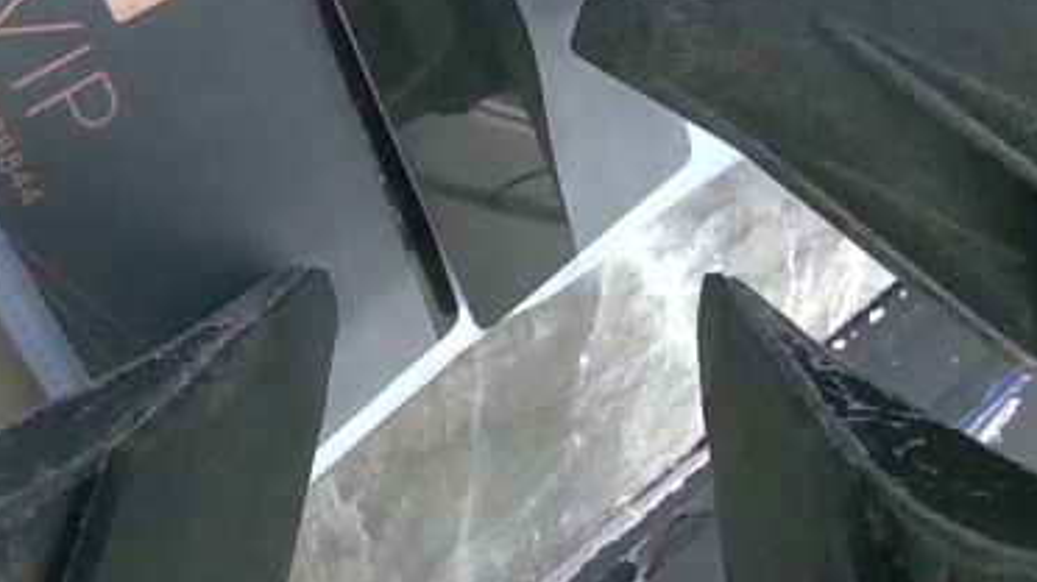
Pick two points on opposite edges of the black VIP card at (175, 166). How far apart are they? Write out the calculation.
Actual size ≈ 4.7 cm
Endpoints: (10, 236), (352, 93)
Apparent size = √((352 − 10)² + (236 − 93)²) = 371 px
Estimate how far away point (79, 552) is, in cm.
7.9
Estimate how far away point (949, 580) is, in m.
0.066
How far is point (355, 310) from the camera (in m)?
0.162
